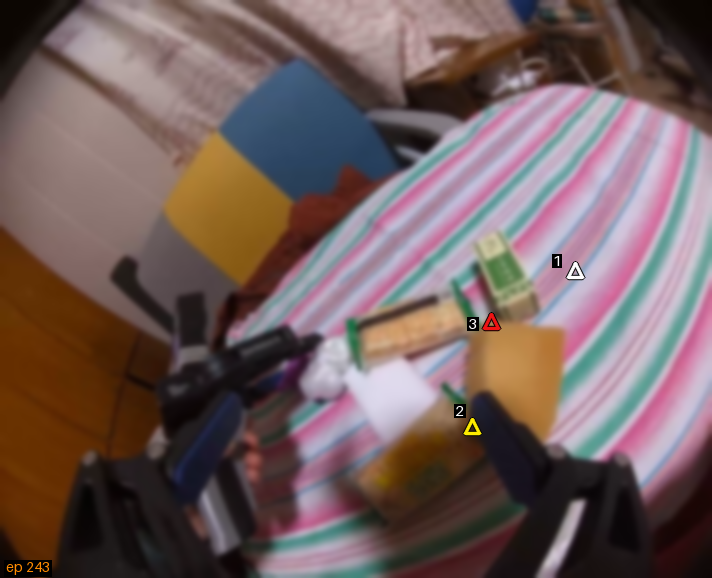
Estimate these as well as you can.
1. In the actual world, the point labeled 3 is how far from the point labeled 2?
66 millimetres
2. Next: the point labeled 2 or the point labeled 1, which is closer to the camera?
the point labeled 2
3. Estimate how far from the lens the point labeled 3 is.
144 millimetres
